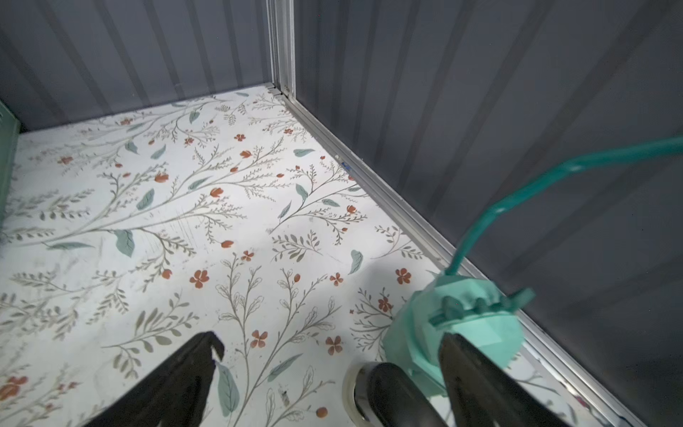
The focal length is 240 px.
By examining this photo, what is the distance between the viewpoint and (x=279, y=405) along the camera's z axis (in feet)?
0.584

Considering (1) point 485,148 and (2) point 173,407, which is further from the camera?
(1) point 485,148

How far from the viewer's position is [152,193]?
294 millimetres

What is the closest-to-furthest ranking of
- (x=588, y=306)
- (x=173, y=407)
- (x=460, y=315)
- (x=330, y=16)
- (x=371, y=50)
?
1. (x=173, y=407)
2. (x=460, y=315)
3. (x=588, y=306)
4. (x=371, y=50)
5. (x=330, y=16)

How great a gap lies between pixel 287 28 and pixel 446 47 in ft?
1.123

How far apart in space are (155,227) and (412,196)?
32.2cm

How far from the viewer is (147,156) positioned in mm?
335

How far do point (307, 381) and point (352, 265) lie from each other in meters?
0.107

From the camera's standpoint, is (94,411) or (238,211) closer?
(94,411)

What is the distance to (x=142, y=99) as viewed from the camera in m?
0.418

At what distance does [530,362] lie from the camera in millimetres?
223

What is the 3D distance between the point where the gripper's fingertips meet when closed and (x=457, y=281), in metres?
0.087

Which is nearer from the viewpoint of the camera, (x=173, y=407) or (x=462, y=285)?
(x=173, y=407)

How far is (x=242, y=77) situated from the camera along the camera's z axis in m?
0.494

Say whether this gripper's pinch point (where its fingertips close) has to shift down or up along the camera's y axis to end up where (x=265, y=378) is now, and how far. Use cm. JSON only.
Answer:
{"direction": "down", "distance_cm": 7.3}

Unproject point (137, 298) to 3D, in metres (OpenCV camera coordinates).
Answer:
(-0.174, 0.076, 0.217)

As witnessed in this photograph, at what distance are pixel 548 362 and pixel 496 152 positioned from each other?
0.193 metres

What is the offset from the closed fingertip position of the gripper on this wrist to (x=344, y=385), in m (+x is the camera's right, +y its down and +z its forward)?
(0.010, 0.077, 0.091)

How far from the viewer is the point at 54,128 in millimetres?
355

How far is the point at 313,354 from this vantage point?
0.660 ft

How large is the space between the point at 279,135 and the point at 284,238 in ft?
0.635

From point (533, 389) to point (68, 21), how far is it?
2.183ft

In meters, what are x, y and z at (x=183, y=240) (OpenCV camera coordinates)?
(-0.158, 0.031, 0.257)

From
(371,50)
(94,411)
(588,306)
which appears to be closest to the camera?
(94,411)

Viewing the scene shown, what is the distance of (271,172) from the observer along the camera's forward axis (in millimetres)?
337

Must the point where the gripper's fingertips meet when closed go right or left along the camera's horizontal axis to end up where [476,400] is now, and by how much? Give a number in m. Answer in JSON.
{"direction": "right", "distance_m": 0.046}

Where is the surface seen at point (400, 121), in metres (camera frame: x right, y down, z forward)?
(0.094, -0.109, 0.320)
